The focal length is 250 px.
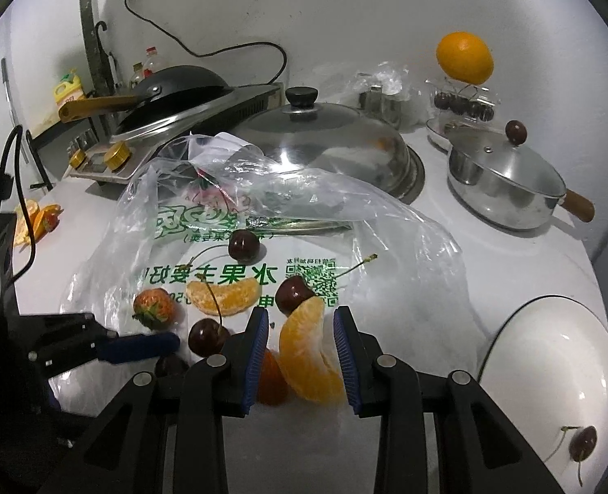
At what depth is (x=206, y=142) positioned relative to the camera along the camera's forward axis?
223 millimetres

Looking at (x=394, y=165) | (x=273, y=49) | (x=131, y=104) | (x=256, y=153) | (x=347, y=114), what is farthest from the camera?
(x=273, y=49)

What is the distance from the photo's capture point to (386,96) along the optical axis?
0.34 m

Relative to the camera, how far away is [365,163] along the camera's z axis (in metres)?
0.26

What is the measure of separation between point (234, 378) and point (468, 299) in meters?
0.13

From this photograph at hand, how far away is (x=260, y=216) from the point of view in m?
0.22

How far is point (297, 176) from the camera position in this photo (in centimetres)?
18.6

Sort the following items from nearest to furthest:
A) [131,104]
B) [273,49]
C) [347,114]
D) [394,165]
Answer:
[394,165] → [347,114] → [131,104] → [273,49]

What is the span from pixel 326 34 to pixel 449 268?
548 millimetres

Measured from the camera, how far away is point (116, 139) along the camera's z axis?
32.1 centimetres

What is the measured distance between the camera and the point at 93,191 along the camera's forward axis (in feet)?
1.26

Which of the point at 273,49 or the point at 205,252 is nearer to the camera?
the point at 205,252

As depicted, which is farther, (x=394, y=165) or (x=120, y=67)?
(x=120, y=67)

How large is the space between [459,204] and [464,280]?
0.538 feet

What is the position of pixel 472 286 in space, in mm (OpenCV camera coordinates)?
(139, 33, 173)

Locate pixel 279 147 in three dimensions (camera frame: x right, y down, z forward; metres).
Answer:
(-0.027, -0.110, 0.262)

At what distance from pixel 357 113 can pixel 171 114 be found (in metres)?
0.28

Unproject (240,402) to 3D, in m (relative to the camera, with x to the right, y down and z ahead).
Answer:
(-0.018, 0.045, 0.062)

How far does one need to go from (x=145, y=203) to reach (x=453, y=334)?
0.780 feet

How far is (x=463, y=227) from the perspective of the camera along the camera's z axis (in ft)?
0.73

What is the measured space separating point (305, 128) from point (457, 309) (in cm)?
24.4

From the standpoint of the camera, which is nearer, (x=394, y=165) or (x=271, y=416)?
(x=271, y=416)

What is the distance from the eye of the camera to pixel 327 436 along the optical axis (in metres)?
0.11
